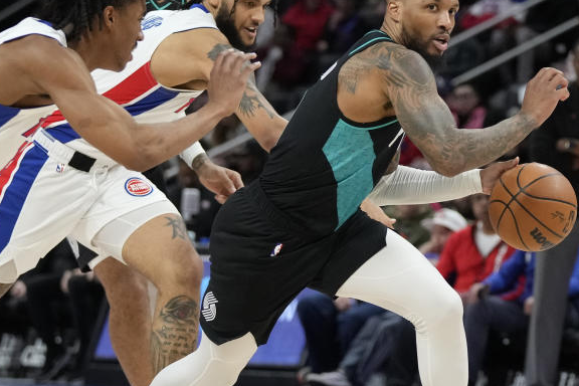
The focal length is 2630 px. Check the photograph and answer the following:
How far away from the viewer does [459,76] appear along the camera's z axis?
86.5 ft

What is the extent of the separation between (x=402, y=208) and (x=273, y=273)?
40.9ft

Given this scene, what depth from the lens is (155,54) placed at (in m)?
9.43

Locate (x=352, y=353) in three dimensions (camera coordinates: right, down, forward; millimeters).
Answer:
(469, 1197, 19640)

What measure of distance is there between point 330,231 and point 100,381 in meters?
13.2

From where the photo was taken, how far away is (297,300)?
20.1m

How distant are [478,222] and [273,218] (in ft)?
35.3

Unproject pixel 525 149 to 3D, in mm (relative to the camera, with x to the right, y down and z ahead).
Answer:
(1913, -355, 21351)

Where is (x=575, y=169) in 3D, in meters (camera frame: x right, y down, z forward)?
(1.73, -0.14, 15.89)

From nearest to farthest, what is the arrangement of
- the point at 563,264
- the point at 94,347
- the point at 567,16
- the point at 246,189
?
the point at 246,189 → the point at 563,264 → the point at 94,347 → the point at 567,16

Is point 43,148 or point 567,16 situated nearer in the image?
point 43,148

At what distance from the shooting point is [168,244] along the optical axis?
381 inches

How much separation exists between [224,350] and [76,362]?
14.2m

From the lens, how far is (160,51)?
9.39 m

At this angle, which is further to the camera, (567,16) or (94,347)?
(567,16)

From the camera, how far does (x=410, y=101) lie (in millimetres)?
8098

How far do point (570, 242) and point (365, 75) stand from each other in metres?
7.92

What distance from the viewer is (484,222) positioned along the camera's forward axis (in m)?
18.9

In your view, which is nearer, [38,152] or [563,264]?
[38,152]

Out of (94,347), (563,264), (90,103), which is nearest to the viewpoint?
(90,103)

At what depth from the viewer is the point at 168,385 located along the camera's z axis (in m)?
8.45

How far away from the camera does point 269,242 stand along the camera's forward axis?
844cm

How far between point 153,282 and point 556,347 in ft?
22.8
